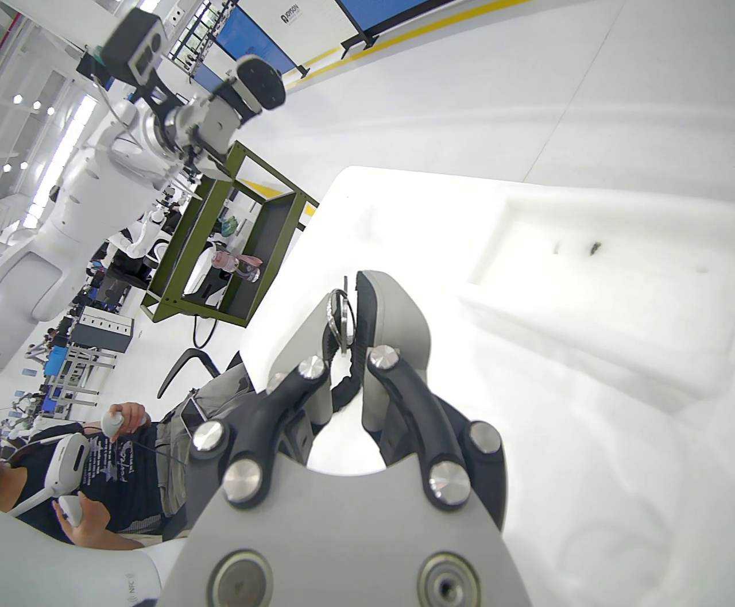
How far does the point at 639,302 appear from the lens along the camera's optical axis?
24.9 centimetres

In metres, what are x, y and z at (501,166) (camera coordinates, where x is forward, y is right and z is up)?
(1.116, 0.602, 0.522)

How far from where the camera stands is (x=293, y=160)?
2494 mm

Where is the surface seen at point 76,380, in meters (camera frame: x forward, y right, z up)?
(3.594, -3.907, -1.225)

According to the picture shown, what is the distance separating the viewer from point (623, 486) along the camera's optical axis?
221mm

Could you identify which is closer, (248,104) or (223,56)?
(248,104)

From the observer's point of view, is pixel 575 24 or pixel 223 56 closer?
pixel 575 24

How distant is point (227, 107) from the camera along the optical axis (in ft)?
1.025

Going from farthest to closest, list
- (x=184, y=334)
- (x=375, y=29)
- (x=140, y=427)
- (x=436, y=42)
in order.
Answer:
(x=184, y=334)
(x=375, y=29)
(x=436, y=42)
(x=140, y=427)

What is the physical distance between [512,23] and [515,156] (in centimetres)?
96.3

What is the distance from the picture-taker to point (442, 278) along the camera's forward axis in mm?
430

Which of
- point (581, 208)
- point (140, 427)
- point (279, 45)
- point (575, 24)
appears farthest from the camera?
point (279, 45)

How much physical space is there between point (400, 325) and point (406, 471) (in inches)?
1.70

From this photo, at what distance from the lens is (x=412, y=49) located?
1.877 meters

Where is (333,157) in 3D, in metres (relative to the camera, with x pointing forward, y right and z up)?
(2.039, -0.184, 1.003)

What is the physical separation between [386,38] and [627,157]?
7.438 feet

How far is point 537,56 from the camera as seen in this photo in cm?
118.0

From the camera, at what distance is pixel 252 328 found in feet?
2.484

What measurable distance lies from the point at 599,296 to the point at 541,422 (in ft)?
0.485

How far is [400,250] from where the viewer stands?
1.666 feet

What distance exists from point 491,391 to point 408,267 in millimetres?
238

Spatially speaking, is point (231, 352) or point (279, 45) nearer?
point (231, 352)

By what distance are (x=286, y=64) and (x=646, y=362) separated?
4359 millimetres
